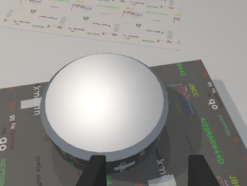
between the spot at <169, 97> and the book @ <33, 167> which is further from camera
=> spot at <169, 97>
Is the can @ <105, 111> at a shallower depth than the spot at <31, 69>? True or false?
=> True
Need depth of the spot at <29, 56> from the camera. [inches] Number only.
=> 10.6
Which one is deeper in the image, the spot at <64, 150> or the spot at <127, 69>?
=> spot at <127, 69>
